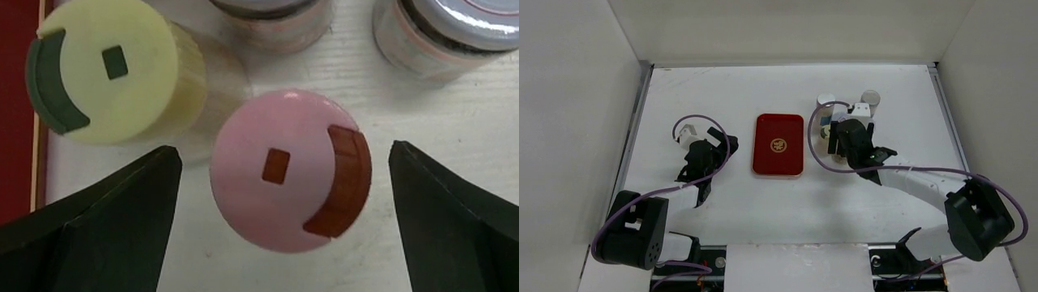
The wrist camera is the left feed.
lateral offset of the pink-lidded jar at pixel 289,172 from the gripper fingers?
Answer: 2 millimetres to the right.
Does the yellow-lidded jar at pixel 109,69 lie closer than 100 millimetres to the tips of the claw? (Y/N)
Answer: Y.
